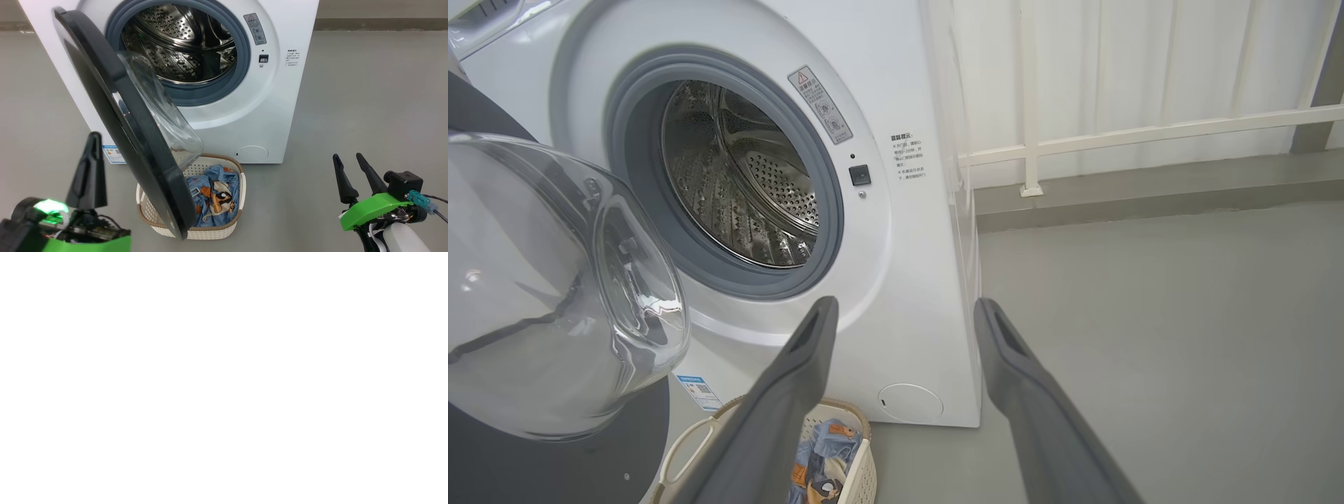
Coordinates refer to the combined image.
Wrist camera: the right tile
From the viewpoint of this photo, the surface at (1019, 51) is 94.0cm away.
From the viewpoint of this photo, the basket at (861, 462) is 41.9cm away.
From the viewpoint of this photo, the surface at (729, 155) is 73.3cm away.
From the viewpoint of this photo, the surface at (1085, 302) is 78.1cm away.
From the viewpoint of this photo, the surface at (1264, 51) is 82.1cm away.
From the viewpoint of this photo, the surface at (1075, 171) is 119.0cm away.
